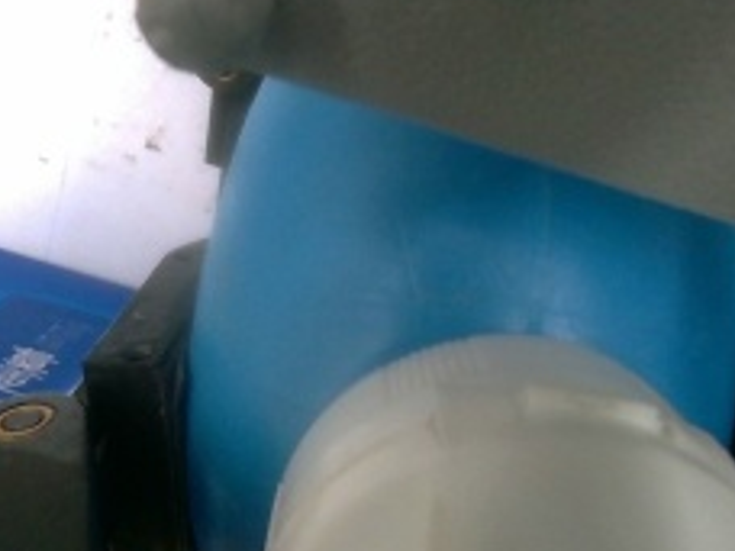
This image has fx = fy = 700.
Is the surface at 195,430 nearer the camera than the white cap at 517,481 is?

nope

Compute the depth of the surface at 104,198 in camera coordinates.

36.2cm

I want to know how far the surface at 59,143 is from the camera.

35.3cm

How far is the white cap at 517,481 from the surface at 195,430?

4.0cm

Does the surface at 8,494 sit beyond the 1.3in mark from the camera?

yep

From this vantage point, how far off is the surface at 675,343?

7.3cm

